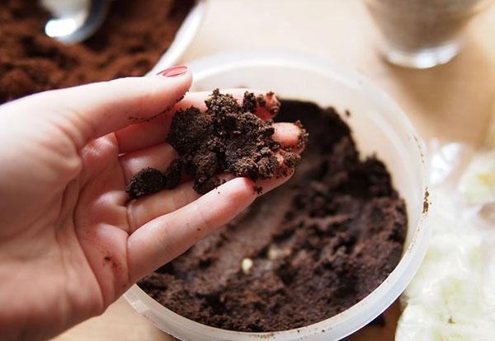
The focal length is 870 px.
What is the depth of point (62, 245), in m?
0.360
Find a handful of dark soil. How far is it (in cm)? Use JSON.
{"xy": [219, 147], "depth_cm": 38.0}
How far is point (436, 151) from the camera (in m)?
0.448
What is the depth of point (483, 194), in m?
0.424
